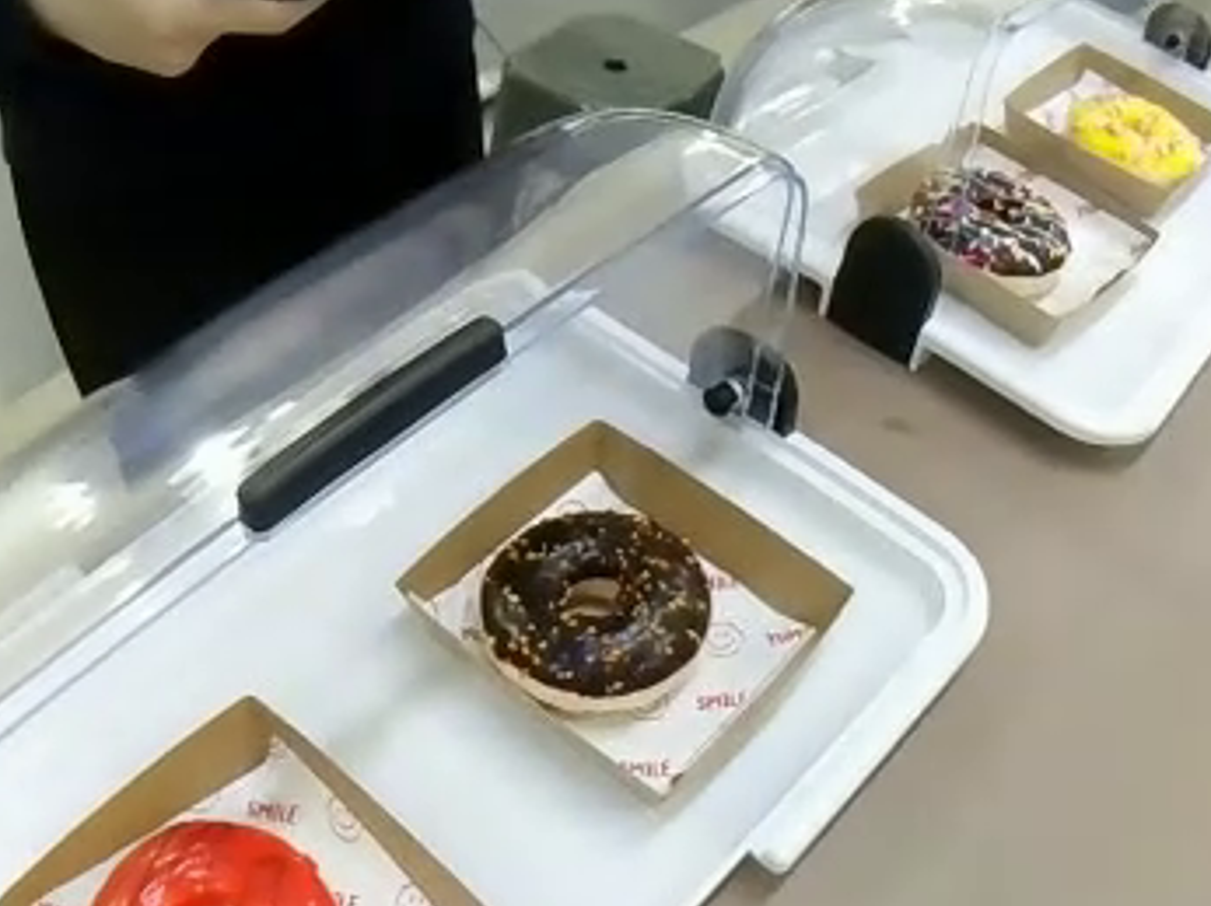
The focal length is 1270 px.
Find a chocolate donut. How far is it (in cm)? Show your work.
Position in the image: (593, 596)
Opposite edges: (481, 612), (708, 612)
Span in pixels = 708 - 481 = 227 px
Physical span ~ 9.0 cm
Depth = focal length * physical span / span in pixels = 1270 * 9.0 / 227 = 50.4 cm
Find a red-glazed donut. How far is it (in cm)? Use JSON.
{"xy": [187, 876], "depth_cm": 41.9}
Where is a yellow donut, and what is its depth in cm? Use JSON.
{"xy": [1128, 131], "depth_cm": 74.2}
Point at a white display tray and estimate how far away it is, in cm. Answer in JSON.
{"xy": [593, 872], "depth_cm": 46.9}
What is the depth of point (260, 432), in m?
0.347
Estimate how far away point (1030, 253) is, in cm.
66.0
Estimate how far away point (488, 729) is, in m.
0.500
